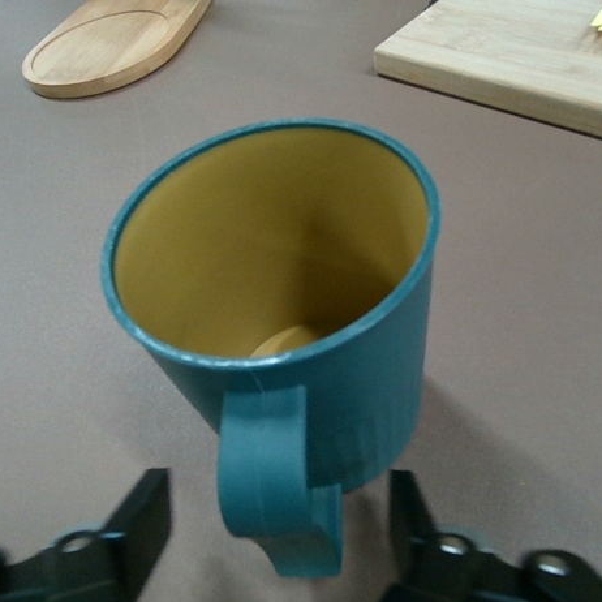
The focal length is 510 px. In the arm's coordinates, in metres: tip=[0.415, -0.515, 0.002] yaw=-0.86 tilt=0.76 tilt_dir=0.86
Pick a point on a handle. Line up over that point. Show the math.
Handle: pixel (270, 507)
Where the gripper would land: (278, 509)
Gap right in the picture ≈ 0.014 m
Gap up in the picture ≈ -0.022 m
Picture right, in the arm's axes = (cos(yaw), sin(yaw)) = (cos(-0.86), sin(-0.86)) = (0.652, -0.758)
Picture up, in the arm's axes = (-sin(yaw), cos(yaw)) = (0.758, 0.652)
Move = gap right × picture right + gap up × picture up = 0.014 × (0.652, -0.758) + (-0.022) × (0.758, 0.652) = (-0.008, -0.025) m
Goal = tip + move = (0.415, -0.515) + (-0.008, -0.025) = (0.407, -0.540) m
Length of the move = √((-0.008)² + (-0.025)²) = 0.026 m
Lined up to begin with (within 0.02 m)? 0.026 ≥ 0.02, so no
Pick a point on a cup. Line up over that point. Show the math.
Cup: pixel (267, 261)
Where the gripper would land: (278, 509)
Gap right in the picture ≈ 0.003 m
Gap up in the picture ≈ 0.075 m
Picture right, in the arm's axes = (cos(yaw), sin(yaw)) = (cos(-0.86), sin(-0.86)) = (0.652, -0.758)
Picture up, in the arm's axes = (-sin(yaw), cos(yaw)) = (0.758, 0.652)
Move = gap right × picture right + gap up × picture up = 0.003 × (0.652, -0.758) + 0.075 × (0.758, 0.652) = (0.059, 0.047) m
Goal = tip + move = (0.415, -0.515) + (0.059, 0.047) = (0.474, -0.468) m
Length of the move = √(0.059² + 0.047²) = 0.075 m
Lined up to begin with (within 0.02 m)? 0.075 ≥ 0.02, so no
